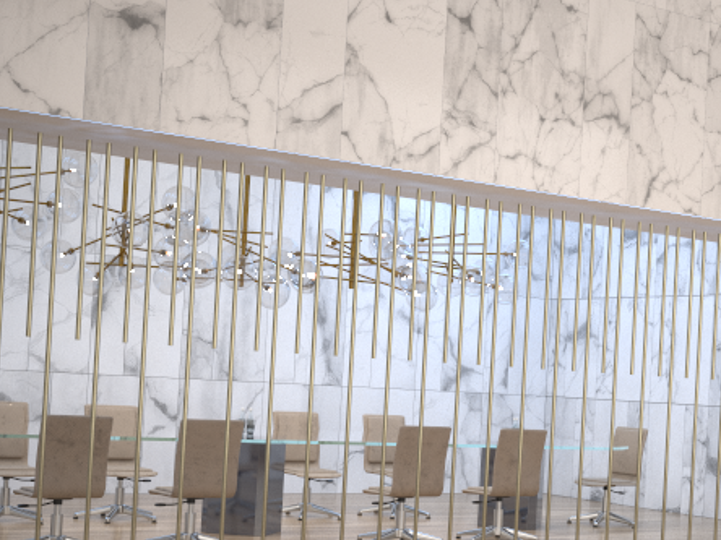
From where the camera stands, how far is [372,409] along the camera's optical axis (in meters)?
17.1

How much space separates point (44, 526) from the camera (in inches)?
478

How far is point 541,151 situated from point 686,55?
4.39 feet

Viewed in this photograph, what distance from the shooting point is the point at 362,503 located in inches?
613

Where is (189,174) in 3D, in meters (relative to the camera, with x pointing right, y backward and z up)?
(-1.83, -16.02, 1.02)

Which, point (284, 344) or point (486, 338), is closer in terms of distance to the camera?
point (284, 344)

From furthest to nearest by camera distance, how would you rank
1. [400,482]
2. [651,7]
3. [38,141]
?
1. [400,482]
2. [651,7]
3. [38,141]

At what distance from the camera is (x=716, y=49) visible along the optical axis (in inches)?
361

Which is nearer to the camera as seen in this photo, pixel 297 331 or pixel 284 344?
pixel 297 331

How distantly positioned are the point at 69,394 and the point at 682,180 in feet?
27.0

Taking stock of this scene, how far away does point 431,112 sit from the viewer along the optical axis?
804 centimetres

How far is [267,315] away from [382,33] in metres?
8.78

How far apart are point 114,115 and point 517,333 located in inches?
455

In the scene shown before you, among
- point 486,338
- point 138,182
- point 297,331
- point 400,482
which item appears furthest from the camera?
point 486,338

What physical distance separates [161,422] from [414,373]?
324cm

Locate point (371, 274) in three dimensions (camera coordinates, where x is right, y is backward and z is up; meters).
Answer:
(0.13, -17.11, -0.06)

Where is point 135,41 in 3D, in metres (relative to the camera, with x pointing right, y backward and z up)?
(-1.06, -7.20, 1.09)

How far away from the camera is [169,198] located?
449 inches

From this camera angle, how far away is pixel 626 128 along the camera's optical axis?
28.7 feet

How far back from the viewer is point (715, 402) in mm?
15679

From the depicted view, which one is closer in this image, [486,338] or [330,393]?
[330,393]

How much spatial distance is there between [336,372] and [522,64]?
888 cm

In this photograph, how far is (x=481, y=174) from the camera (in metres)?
8.20
